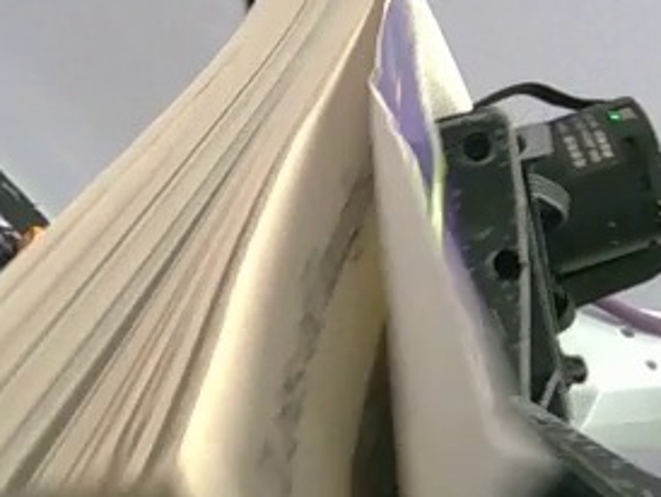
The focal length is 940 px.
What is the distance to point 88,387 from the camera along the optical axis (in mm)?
74

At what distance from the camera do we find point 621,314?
17.06 inches

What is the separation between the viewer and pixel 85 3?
72.7 cm

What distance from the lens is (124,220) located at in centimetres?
9.9

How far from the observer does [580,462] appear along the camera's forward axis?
0.378ft

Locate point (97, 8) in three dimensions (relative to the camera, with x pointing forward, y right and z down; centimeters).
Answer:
(72.9, -18.2, -18.6)

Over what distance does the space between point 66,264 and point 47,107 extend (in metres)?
0.705

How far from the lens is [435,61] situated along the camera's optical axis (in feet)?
0.886

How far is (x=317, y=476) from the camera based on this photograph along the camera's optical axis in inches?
3.31

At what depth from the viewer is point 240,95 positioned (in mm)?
122

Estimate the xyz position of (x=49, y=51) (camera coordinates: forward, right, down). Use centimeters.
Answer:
(74.1, -22.5, -15.6)

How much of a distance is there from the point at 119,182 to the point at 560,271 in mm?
256

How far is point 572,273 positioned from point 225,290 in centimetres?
28.0

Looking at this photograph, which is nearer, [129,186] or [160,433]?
[160,433]

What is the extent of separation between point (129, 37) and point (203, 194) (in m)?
0.673

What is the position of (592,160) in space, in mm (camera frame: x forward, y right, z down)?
(336, 90, -30)

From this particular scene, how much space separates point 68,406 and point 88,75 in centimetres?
71.5

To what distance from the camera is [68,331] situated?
0.081 meters

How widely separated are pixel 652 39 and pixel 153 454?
73.0cm
